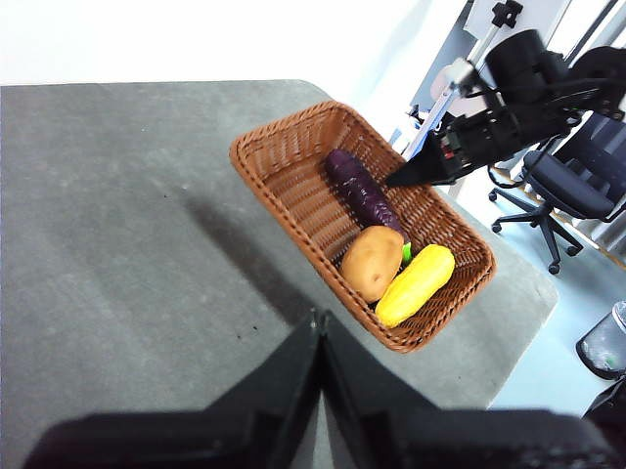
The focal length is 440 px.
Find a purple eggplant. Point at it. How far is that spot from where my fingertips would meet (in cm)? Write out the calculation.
Where the fingertips would meet: at (320, 325), depth ≈ 13.3 cm
Purple eggplant: at (361, 191), depth ≈ 59.3 cm
Forward = object depth - fingertip depth = 59.3 - 13.3 = 46.0 cm
Right of the fingertips ≈ 5.5 cm
Down from the fingertips ≈ -8.7 cm
Total distance = sqrt(forward^2 + right^2 + down^2) = sqrt(46.0^2 + 5.5^2 + (-8.7)^2) = 47.1 cm
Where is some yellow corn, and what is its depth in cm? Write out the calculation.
Position in the image: (416, 283)
Opposite edges: (401, 271), (428, 299)
Span in the image = sqrt((428 - 401)^2 + (299 - 271)^2) = 39 px
Real span ≈ 4.5 cm
Distance from the camera = focal length * real span / span in the image = 440 * 4.5 / 39 = 50.8 cm
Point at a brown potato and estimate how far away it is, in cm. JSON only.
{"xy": [372, 262], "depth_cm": 50.2}
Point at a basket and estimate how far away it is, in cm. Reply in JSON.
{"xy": [285, 166], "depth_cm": 58.3}
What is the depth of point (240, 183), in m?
0.714
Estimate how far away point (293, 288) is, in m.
0.588
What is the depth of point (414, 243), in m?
0.613
